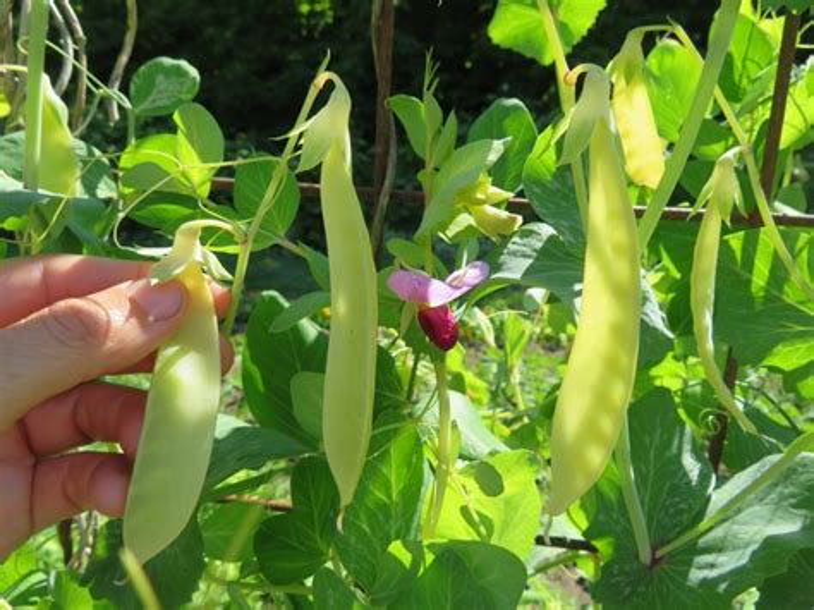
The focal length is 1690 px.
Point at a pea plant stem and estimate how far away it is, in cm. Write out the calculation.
Pixel: (268, 205)
Edges: (224, 329), (327, 61)
Size in the image = √((327 − 224)² + (329 − 61)²) = 287 px
Actual size ≈ 6.8 cm
Depth = focal length × actual size / size in the image = 1690 × 6.8 / 287 = 40.0 cm
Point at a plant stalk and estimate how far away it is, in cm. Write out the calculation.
Pixel: (632, 495)
Edges: (625, 414), (646, 564)
Size in the image = √((646 − 625)² + (564 − 414)²) = 151 px
Actual size ≈ 3.7 cm
Depth = focal length × actual size / size in the image = 1690 × 3.7 / 151 = 41.4 cm
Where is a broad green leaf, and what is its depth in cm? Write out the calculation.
Pixel: (565, 280)
Edges: (498, 248), (672, 337)
Size in the image = √((672 − 498)² + (337 − 248)²) = 195 px
Actual size ≈ 5.0 cm
Depth = focal length × actual size / size in the image = 1690 × 5.0 / 195 = 43.3 cm
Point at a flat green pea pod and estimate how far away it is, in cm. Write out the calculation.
Pixel: (600, 329)
Edges: (562, 511), (603, 74)
Size in the image = √((603 − 562)² + (511 − 74)²) = 439 px
Actual size ≈ 9.4 cm
Depth = focal length × actual size / size in the image = 1690 × 9.4 / 439 = 36.2 cm
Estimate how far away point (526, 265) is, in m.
0.434
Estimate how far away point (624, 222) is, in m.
0.361
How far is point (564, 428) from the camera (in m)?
0.364
